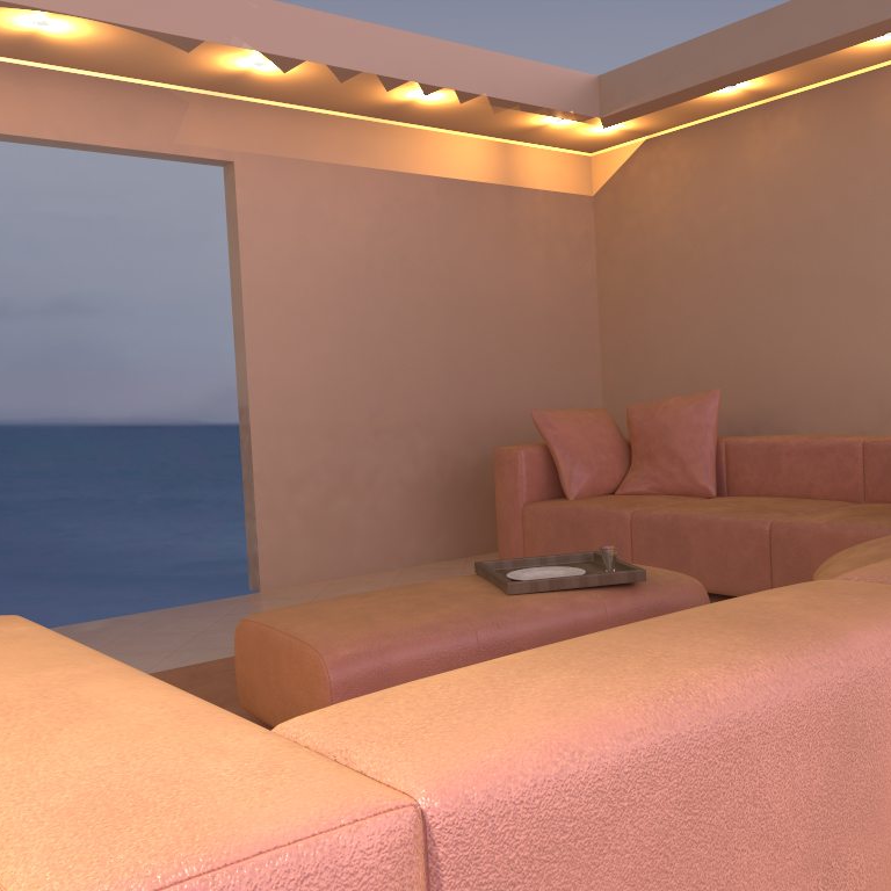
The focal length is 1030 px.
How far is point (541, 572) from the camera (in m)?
3.10
